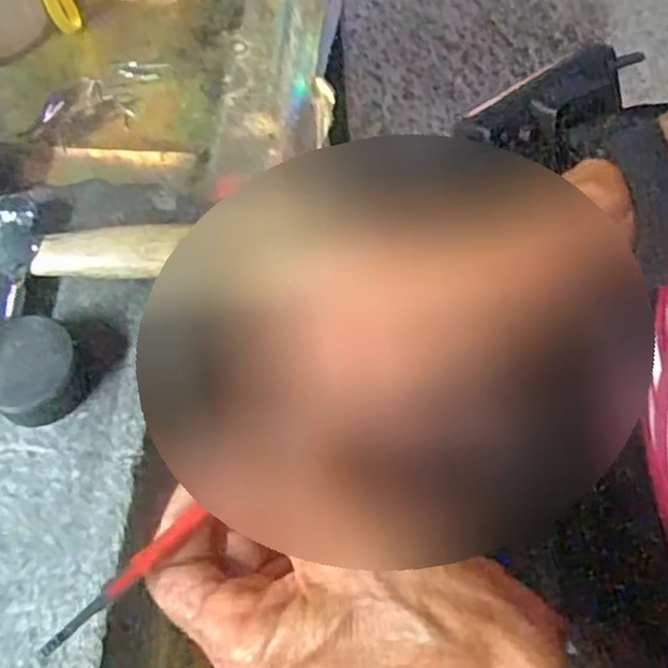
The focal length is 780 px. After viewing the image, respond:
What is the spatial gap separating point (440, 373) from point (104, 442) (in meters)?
0.129

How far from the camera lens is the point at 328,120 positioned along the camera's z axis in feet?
1.542

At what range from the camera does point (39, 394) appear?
0.290 m

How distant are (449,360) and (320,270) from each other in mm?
55

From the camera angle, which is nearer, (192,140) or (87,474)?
(87,474)

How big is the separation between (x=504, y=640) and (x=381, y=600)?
0.035 meters

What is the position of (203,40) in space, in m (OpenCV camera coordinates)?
(-0.078, -0.175, 0.449)

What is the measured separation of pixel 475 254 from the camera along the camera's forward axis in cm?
27.0

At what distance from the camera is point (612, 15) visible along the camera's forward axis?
1104 millimetres

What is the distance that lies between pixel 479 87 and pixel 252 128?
2.318ft

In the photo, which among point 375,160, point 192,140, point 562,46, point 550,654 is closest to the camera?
point 550,654

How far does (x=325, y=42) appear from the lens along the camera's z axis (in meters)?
0.485

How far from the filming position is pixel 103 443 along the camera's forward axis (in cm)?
30.1

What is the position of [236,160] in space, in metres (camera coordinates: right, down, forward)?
(-0.054, -0.097, 0.426)

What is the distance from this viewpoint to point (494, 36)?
1112 millimetres

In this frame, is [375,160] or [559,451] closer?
[375,160]

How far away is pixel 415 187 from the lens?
0.264m

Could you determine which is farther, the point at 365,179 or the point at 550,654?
the point at 365,179

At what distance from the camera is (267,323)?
0.267 m

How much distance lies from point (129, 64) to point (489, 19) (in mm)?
839

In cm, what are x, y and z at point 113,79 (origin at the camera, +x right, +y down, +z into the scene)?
(-12.9, -14.8, 44.3)

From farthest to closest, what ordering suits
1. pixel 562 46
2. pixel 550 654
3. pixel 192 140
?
pixel 562 46 > pixel 192 140 > pixel 550 654

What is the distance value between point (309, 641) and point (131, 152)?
11.19 inches
